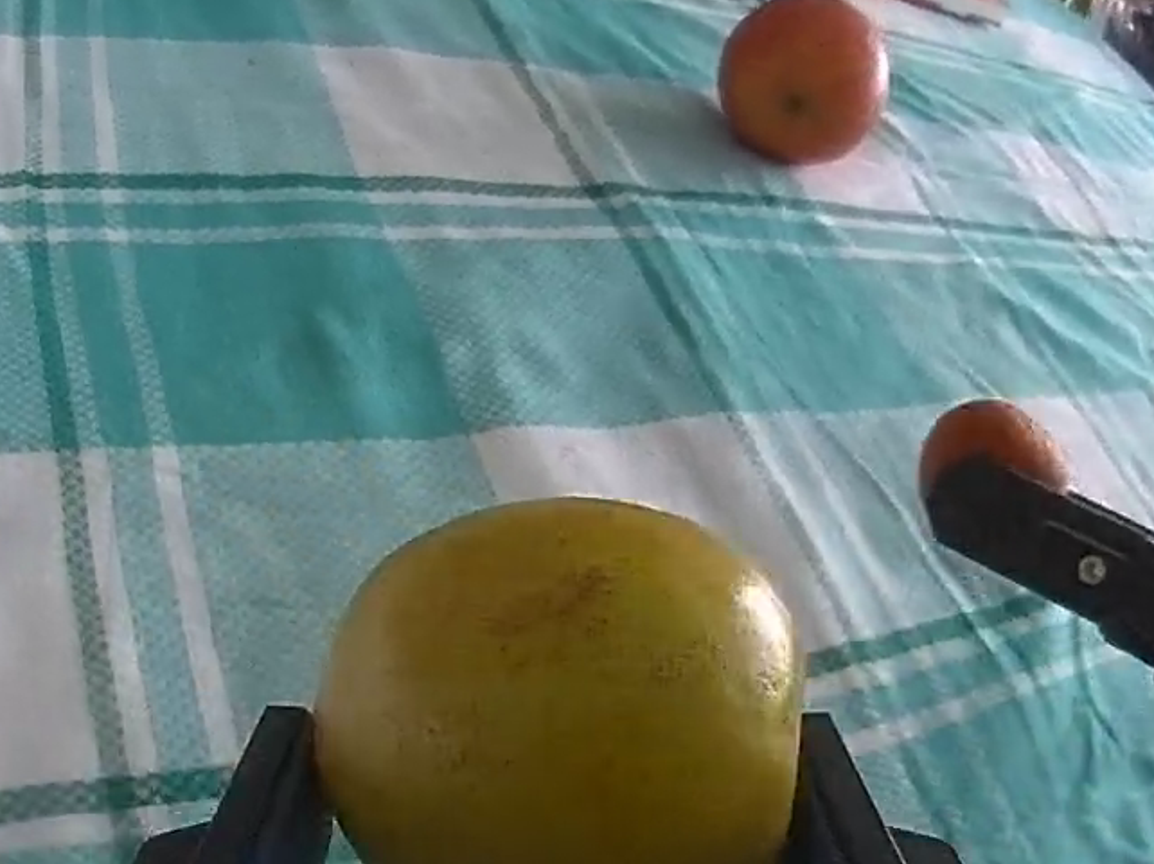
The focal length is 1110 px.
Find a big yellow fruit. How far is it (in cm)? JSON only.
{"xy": [558, 735], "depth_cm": 9.3}
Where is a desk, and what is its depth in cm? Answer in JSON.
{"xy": [268, 338], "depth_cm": 26.9}
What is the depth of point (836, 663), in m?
0.266
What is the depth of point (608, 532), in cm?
10.4
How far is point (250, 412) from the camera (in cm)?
25.3
